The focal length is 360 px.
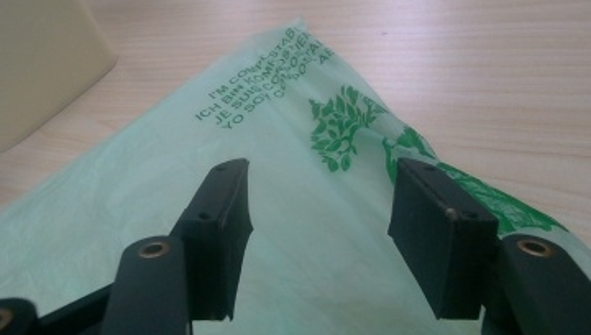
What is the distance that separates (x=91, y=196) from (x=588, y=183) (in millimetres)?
269

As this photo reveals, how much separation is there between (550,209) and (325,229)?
100mm

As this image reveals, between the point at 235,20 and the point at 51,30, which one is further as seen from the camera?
the point at 235,20

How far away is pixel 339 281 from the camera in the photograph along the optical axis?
0.512 ft

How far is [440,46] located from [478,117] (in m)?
0.072

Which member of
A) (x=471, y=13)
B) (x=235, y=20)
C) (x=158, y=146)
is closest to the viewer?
(x=158, y=146)

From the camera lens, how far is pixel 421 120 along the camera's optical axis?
0.683ft

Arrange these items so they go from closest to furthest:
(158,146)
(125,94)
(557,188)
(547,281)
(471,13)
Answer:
(547,281), (557,188), (158,146), (471,13), (125,94)

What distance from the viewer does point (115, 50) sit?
1.154 feet

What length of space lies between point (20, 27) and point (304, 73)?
0.679 feet

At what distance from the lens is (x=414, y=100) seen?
0.720 ft

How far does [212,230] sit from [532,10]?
0.288m

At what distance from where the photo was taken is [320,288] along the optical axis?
0.156 m

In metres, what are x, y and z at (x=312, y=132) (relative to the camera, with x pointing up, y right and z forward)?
(0.021, 0.010, 0.213)

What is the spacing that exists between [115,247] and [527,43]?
28.0 centimetres

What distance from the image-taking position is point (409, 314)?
0.466 feet

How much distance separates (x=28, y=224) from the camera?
220 mm

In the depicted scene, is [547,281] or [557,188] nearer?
[547,281]

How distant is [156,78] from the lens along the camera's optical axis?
0.300m

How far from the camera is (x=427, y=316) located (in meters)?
0.140

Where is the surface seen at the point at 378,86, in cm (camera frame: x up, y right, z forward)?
(5.3, 5.4, 23.5)

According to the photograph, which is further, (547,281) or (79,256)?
(79,256)

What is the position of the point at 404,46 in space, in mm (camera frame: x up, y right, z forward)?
(87, 78, 256)
